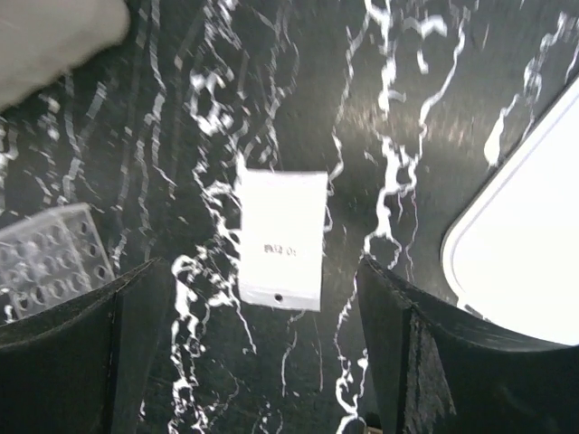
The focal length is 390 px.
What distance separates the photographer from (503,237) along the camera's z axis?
8.97 inches

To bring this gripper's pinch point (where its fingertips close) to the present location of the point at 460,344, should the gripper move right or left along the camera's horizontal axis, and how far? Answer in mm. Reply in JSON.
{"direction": "right", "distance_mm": 40}

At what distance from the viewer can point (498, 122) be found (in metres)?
0.231

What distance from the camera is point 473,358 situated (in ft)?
0.202

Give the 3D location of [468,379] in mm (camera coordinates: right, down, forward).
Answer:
(29, 26, 64)

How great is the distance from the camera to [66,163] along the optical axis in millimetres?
307

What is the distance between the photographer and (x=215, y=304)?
0.967 ft

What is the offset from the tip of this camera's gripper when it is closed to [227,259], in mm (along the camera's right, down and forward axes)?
(-35, 12, 138)

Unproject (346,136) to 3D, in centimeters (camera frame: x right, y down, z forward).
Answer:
(3.7, -5.1, 25.3)

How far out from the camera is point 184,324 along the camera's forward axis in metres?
0.304

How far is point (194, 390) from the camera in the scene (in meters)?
0.312

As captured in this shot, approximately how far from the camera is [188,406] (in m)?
0.316

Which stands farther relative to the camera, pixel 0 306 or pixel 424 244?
pixel 0 306

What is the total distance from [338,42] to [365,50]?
0.056ft

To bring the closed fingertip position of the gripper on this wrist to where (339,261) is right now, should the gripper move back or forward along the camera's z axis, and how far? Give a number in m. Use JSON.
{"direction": "forward", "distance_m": 0.118}

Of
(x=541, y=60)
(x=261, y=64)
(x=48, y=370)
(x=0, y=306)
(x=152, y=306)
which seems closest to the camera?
(x=48, y=370)

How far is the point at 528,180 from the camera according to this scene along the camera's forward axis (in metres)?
0.220

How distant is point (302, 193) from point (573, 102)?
159mm

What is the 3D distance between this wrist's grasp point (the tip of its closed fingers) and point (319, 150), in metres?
0.130

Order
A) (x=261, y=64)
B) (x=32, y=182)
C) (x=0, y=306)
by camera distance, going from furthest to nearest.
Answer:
(x=0, y=306), (x=32, y=182), (x=261, y=64)

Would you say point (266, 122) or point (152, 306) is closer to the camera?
point (152, 306)

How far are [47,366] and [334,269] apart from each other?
0.699 feet

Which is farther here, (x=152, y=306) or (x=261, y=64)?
(x=261, y=64)

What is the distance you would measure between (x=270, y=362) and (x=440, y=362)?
0.772ft

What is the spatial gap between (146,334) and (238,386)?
20.4 centimetres

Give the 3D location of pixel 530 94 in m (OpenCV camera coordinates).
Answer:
(0.137, -0.070, 0.225)

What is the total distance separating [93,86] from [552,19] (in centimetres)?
30.0
